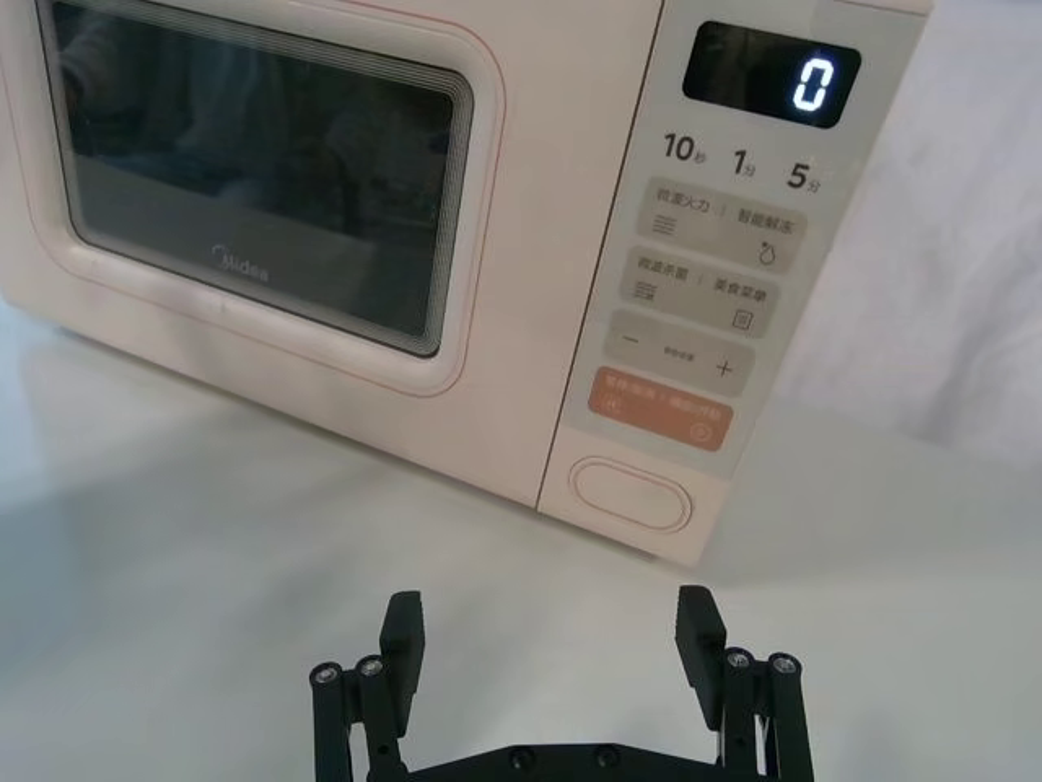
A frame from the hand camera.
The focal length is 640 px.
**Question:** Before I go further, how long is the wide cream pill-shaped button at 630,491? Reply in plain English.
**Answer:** About 5.7 cm, I think.

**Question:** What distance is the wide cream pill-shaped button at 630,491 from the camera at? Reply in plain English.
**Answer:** 29.4 cm or so.

